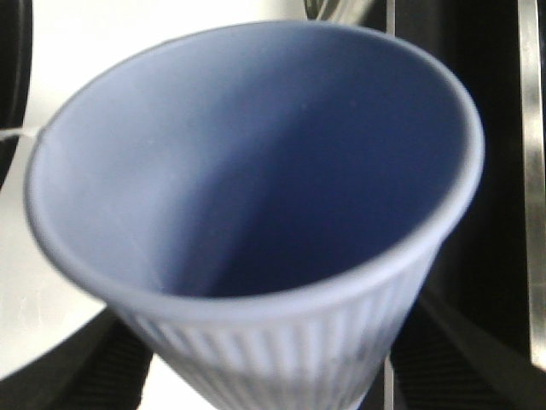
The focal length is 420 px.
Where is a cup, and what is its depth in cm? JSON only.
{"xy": [257, 185], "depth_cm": 12.7}
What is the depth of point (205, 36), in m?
0.100
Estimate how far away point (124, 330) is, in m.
0.091
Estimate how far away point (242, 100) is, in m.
0.110
